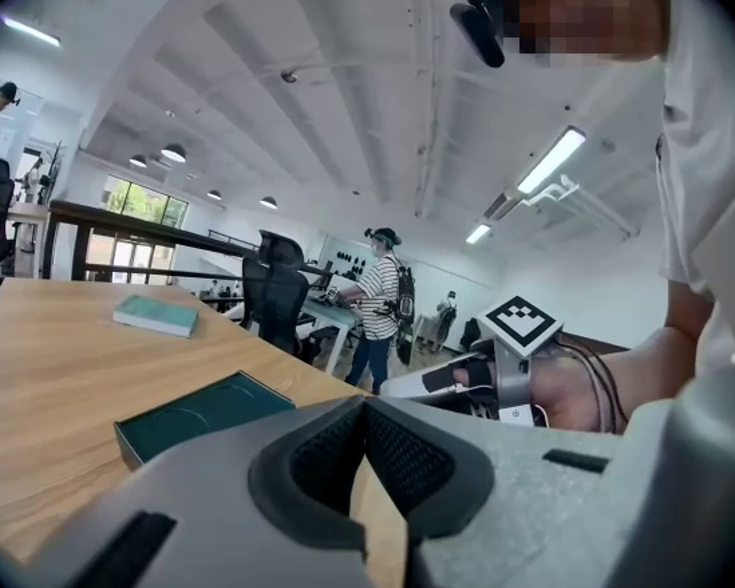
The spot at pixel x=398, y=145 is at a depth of 11 ft.
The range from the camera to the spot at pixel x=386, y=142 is 11 ft.
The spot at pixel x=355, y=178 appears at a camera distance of 17 ft.
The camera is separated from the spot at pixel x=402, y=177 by 14 ft.
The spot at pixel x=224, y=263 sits 20 ft from the camera.
